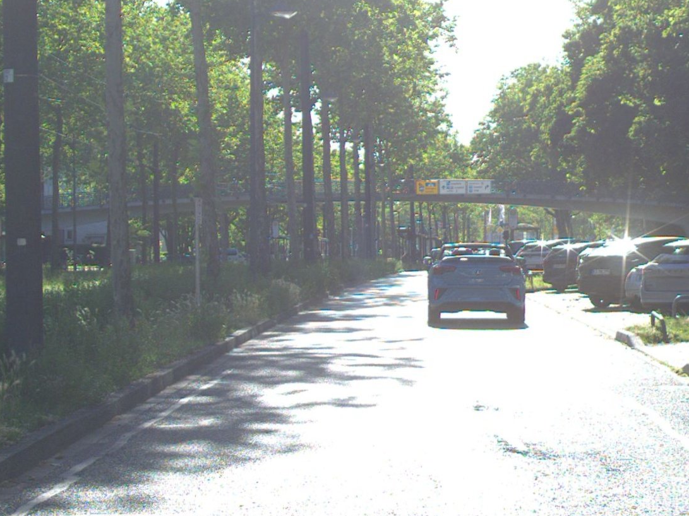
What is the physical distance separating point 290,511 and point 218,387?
10.2 meters

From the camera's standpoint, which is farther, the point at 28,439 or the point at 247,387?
the point at 247,387

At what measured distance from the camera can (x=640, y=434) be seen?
17.3m

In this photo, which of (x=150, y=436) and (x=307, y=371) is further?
(x=307, y=371)

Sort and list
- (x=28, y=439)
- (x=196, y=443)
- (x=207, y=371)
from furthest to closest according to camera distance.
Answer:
(x=207, y=371)
(x=196, y=443)
(x=28, y=439)

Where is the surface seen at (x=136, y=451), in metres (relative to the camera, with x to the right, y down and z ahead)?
(-1.49, 1.38, 15.57)

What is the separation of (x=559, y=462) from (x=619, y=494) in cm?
197

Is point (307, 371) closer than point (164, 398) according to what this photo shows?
No

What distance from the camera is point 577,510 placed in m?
12.4

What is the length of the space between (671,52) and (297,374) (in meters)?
39.5

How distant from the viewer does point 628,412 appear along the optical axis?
19491 millimetres

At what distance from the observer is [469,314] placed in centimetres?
3871

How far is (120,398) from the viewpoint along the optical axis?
1774cm

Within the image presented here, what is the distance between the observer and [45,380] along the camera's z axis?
18.1 meters

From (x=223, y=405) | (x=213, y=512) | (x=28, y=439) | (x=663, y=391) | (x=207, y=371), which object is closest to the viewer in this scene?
(x=213, y=512)

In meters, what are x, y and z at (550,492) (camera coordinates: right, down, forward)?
(1.26, 1.43, 13.17)

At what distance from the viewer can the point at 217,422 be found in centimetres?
1824

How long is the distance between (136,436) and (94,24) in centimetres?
6014

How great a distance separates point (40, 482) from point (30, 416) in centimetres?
222

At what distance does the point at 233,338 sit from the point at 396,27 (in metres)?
47.3

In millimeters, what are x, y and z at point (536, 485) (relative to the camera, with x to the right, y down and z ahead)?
(1225, 1440, 13747)

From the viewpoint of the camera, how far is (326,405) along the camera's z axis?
19953 mm

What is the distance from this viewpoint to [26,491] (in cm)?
1317
